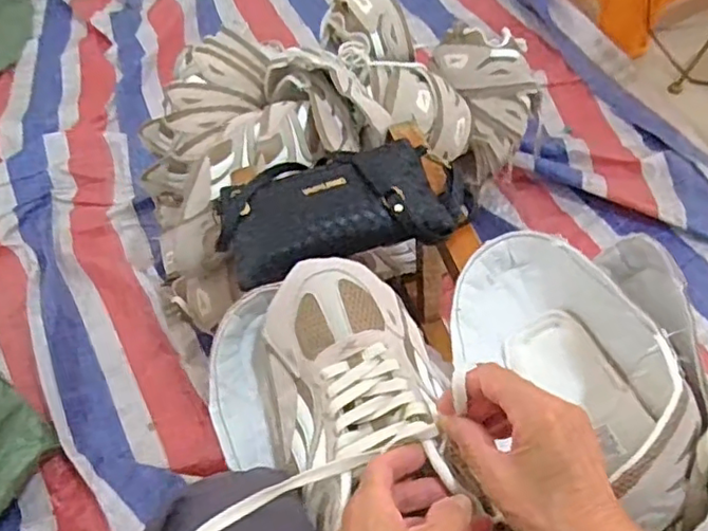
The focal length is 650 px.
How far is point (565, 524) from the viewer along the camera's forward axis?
32.9cm

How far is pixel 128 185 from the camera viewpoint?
1.151 m

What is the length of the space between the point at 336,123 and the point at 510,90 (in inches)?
10.60

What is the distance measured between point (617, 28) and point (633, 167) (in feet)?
1.113

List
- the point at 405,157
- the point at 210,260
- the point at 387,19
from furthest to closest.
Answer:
the point at 387,19, the point at 210,260, the point at 405,157

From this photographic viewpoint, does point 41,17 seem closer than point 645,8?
No

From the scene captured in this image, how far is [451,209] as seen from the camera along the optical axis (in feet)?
2.114

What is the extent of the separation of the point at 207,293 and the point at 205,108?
0.237 metres

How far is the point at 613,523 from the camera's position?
33.2cm

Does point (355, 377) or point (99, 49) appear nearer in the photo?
point (355, 377)

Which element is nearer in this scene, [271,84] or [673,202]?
[271,84]

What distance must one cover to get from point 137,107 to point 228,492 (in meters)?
1.025

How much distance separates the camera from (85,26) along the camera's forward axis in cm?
149.6

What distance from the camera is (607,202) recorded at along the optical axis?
103.9 cm

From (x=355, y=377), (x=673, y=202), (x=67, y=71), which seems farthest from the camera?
(x=67, y=71)

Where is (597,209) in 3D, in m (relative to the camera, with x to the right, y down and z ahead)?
(0.393, -0.089, 1.053)

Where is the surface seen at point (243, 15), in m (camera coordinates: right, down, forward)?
(-0.248, -0.562, 1.470)

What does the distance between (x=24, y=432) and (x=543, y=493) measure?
69.1 cm

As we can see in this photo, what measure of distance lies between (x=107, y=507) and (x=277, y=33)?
1.050m

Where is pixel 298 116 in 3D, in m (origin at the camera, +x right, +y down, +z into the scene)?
(-0.067, -0.179, 0.788)

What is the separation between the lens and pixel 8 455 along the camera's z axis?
789mm

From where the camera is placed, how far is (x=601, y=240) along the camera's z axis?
1.014 metres

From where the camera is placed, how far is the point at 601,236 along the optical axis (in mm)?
1019
